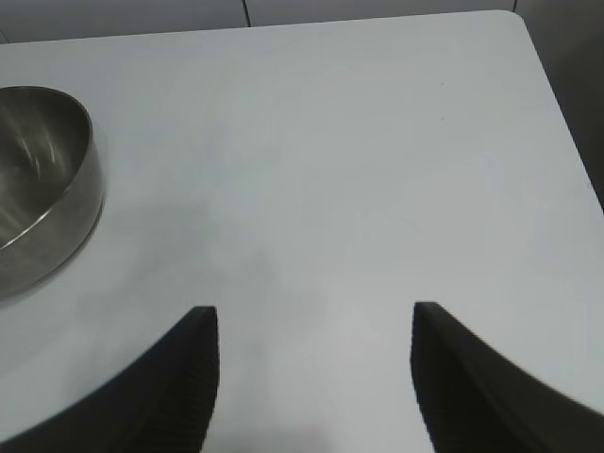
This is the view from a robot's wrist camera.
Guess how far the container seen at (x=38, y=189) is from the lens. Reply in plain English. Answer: The container seen at (x=38, y=189) has a depth from the camera of 43.5 cm.
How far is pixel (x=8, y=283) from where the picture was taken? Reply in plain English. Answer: Seen from the camera, pixel (x=8, y=283) lies at a depth of 34.1 cm.
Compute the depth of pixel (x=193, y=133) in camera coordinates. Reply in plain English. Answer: The z-distance from the camera to pixel (x=193, y=133) is 48.4 cm.
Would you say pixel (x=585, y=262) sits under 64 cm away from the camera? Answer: Yes
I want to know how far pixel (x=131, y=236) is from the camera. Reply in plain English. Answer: Measured from the camera, pixel (x=131, y=236) is 40.1 cm away.
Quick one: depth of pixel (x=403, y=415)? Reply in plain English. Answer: Pixel (x=403, y=415) has a depth from the camera of 29.8 cm.
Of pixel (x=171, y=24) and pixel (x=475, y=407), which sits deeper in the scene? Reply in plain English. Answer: Comparing how far pixel (x=171, y=24) and pixel (x=475, y=407) are from the camera, the farther is pixel (x=171, y=24).
